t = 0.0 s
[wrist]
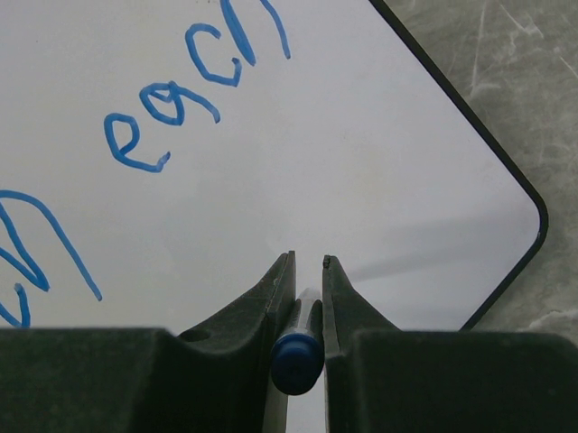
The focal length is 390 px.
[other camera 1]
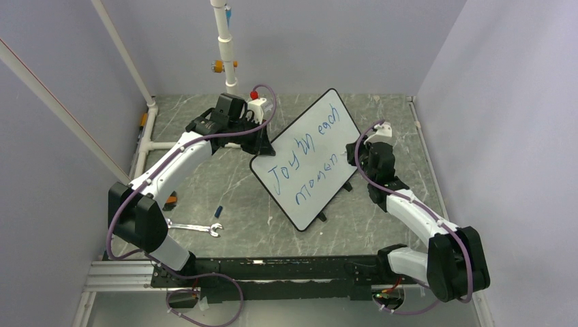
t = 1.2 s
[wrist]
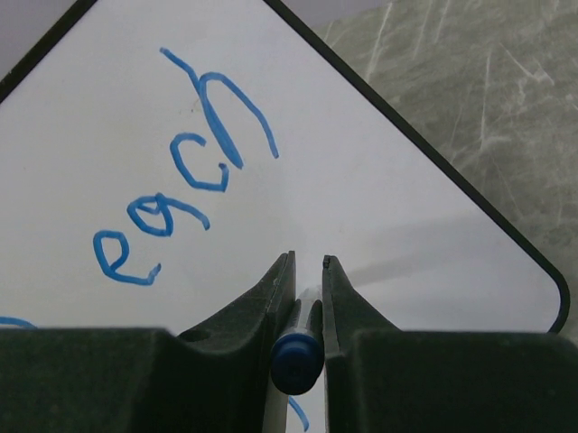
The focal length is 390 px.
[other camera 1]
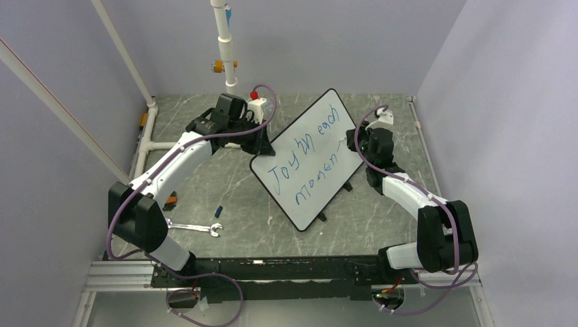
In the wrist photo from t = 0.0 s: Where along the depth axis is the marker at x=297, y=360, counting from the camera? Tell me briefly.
Close to 79 mm.
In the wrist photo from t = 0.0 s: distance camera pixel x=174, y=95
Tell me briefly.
191 mm.
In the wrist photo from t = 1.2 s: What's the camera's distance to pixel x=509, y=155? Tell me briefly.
288 mm or so.
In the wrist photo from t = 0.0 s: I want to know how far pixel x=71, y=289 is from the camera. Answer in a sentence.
Its depth is about 196 mm.
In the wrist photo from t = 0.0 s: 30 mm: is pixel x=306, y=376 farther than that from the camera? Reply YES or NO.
YES
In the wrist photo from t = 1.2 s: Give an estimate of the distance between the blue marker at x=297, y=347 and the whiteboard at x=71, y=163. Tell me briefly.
152 mm
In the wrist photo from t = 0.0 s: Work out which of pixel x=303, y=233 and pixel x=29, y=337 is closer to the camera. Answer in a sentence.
The nearer one is pixel x=29, y=337.
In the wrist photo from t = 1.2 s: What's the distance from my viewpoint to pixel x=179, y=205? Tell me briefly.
189 mm, roughly.
